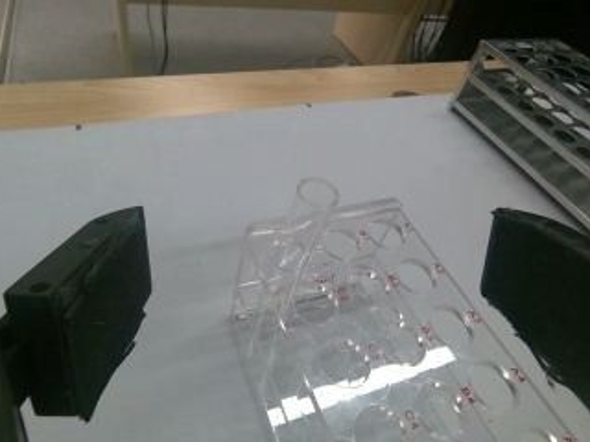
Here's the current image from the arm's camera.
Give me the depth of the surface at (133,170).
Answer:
The surface at (133,170) sits about 27.2 cm away.
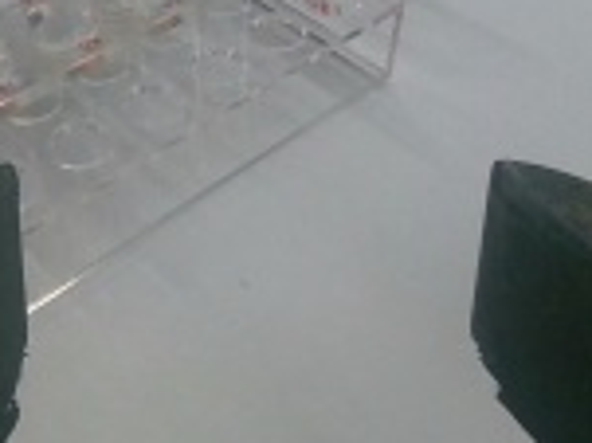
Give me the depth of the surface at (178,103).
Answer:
The surface at (178,103) sits about 23.0 cm away.
